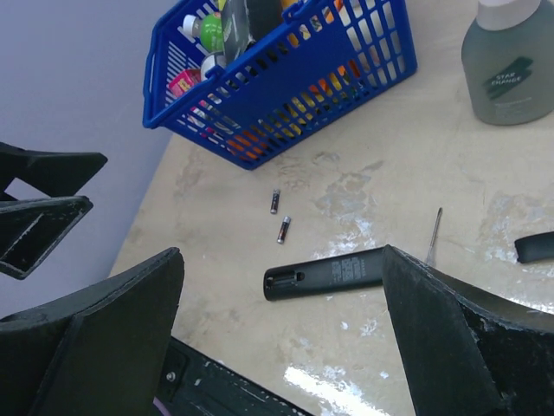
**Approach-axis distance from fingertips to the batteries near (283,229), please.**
23.4 centimeters

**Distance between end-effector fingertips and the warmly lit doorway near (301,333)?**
no warmly lit doorway visible

